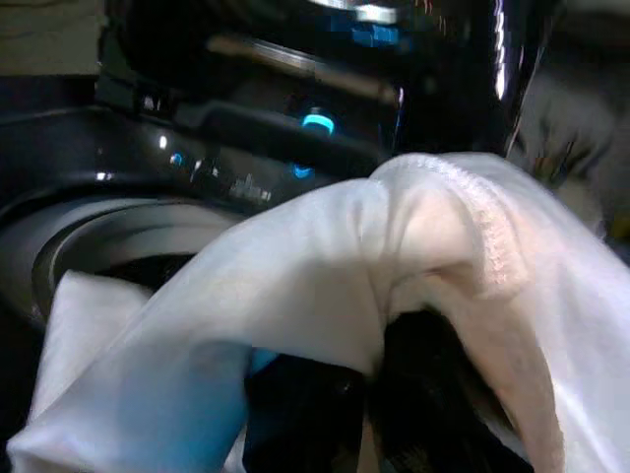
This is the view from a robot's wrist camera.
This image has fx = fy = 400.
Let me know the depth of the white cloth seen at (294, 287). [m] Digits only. 0.069
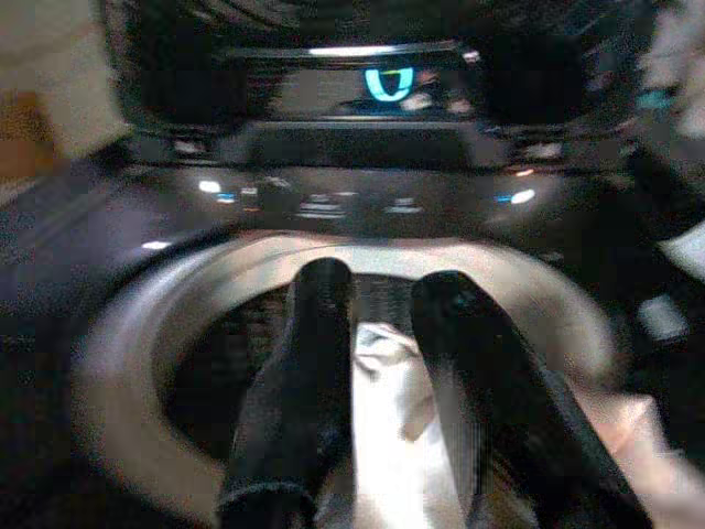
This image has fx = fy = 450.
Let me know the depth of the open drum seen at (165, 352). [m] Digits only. 0.445
